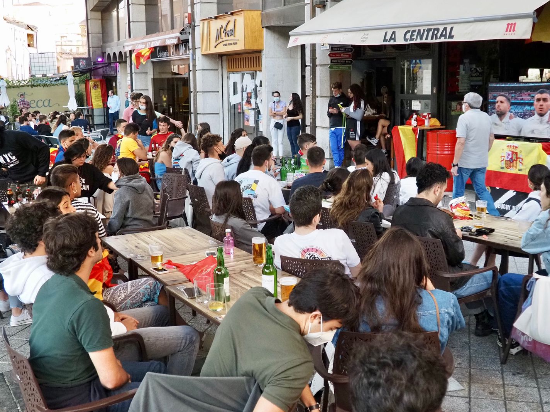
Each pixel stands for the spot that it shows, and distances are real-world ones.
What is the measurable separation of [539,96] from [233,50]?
854 centimetres

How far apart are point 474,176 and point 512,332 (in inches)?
186

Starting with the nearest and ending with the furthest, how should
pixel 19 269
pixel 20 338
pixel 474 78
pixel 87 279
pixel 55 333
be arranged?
pixel 55 333 < pixel 87 279 < pixel 19 269 < pixel 20 338 < pixel 474 78

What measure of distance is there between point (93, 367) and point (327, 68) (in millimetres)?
10573

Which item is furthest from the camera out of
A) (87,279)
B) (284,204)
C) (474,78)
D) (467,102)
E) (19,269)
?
(474,78)

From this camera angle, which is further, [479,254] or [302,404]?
[479,254]

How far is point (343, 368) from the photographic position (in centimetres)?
287

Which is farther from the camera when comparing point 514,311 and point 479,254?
point 479,254

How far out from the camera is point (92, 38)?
89.9 ft

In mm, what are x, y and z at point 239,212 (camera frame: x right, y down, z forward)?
(-298, 59, 5319)

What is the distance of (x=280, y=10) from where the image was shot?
13987mm

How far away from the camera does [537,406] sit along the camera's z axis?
3.71 metres

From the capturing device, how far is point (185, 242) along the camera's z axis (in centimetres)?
513

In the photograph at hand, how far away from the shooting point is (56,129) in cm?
1483

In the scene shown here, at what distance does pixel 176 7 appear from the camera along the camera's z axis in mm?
20389

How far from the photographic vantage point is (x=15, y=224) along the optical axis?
384 cm

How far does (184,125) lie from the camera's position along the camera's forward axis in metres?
22.6

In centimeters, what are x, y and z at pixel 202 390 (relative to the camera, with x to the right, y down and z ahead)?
(-26, 67, 226)

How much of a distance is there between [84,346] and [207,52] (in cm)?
1506

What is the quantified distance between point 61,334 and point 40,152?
520 cm

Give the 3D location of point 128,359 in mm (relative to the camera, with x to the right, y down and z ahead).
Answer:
(-813, 857, 3496)

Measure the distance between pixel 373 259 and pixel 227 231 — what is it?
1714mm

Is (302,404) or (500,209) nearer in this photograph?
(302,404)
